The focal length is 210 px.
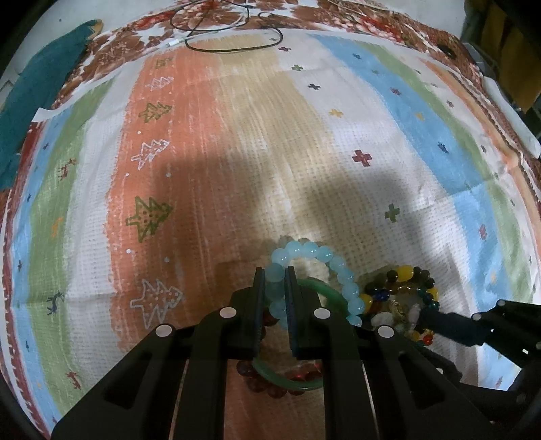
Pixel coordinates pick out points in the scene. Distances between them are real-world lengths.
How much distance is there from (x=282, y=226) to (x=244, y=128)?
0.328ft

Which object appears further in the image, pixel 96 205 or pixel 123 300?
pixel 96 205

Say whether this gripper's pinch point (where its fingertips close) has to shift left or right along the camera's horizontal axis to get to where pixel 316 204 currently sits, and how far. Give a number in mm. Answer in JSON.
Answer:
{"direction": "right", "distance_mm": 32}

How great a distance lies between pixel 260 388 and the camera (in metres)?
0.10

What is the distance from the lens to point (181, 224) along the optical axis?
0.464 feet

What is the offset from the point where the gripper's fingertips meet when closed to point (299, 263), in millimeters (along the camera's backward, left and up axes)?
(-6, -17, 8)

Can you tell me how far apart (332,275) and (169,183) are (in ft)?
0.47

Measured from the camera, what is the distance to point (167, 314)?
115 mm

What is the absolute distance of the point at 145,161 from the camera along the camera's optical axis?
15.8cm

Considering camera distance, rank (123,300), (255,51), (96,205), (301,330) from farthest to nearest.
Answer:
(255,51) → (96,205) → (123,300) → (301,330)

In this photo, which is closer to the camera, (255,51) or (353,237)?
(353,237)

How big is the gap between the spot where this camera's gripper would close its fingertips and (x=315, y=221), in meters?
0.05

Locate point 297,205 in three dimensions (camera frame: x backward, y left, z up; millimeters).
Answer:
(-151, -17, 13)

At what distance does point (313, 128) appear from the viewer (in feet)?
0.59

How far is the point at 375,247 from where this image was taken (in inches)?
5.58

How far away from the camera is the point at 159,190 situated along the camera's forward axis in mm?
149

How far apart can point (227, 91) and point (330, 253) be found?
0.20 metres

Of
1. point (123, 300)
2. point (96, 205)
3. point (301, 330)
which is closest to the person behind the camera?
point (301, 330)

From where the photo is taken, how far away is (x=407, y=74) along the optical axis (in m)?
0.26

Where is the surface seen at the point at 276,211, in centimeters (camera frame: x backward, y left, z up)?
(-14.9, -0.2, 0.8)

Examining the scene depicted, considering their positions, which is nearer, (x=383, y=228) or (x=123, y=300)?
(x=123, y=300)

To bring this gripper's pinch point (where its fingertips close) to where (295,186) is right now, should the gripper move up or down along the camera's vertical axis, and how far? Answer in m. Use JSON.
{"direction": "up", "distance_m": 0.063}

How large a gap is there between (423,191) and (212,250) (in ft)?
0.63

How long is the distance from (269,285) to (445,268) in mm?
156

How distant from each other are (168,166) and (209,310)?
0.12 meters

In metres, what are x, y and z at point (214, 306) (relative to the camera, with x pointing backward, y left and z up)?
(-0.123, 0.038, -0.053)

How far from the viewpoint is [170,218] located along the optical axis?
0.14 meters
